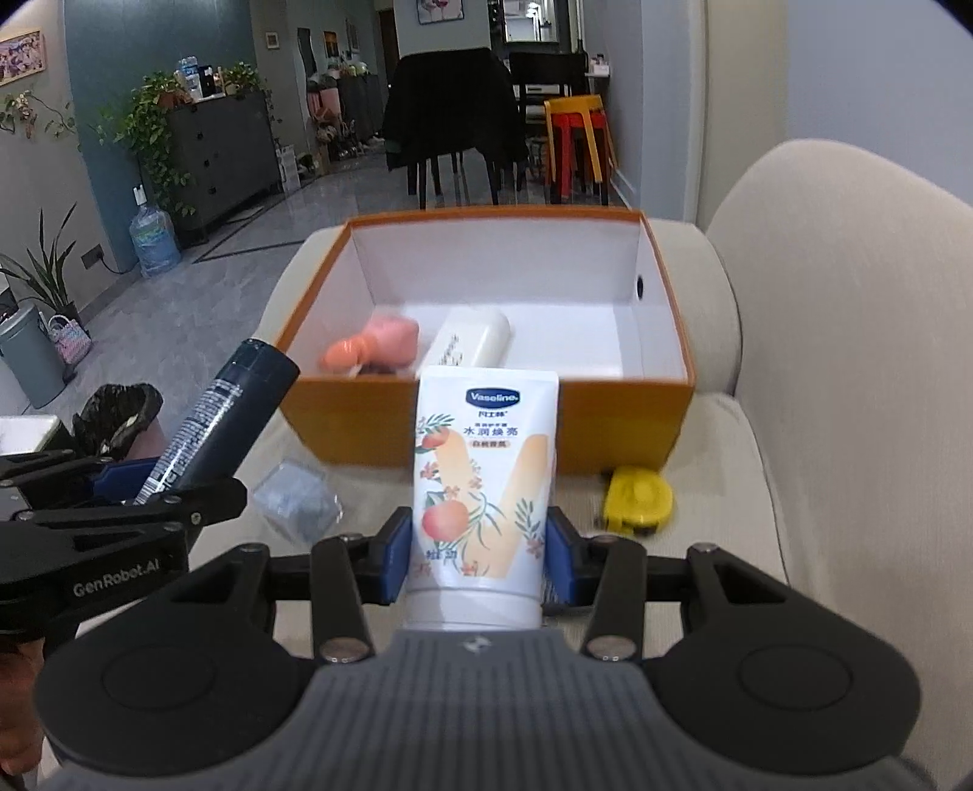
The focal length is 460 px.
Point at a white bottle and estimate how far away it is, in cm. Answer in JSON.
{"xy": [472, 341], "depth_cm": 41.5}
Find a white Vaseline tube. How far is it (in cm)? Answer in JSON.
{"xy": [484, 481], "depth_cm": 12.5}
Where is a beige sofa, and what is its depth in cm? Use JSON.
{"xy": [791, 426], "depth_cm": 32.2}
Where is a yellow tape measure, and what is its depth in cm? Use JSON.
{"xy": [639, 499], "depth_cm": 30.0}
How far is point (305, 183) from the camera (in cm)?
330.0
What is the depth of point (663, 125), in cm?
141.7
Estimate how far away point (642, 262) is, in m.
0.389
